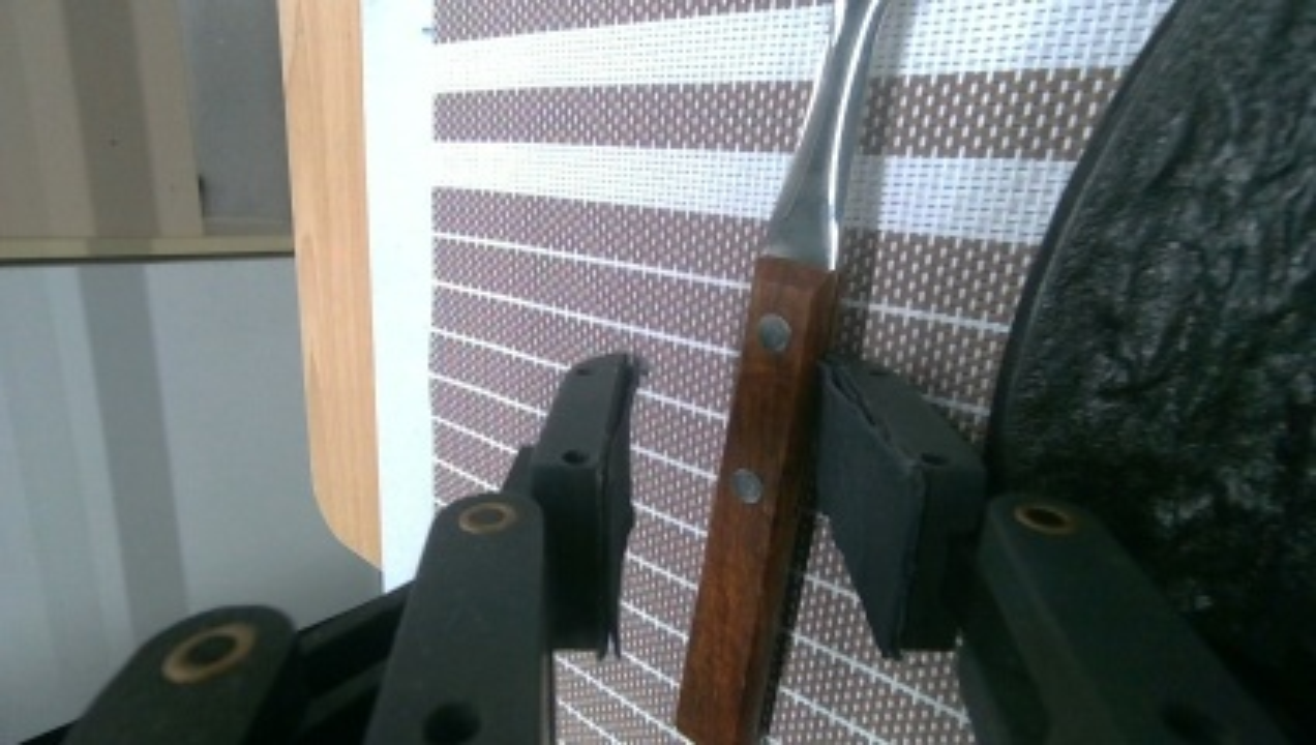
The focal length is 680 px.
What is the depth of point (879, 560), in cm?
7.5
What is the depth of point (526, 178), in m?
0.154
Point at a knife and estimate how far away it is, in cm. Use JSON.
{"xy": [793, 290], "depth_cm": 9.2}
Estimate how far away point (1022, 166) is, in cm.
9.2
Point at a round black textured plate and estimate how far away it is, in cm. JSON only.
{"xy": [1153, 411], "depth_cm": 7.0}
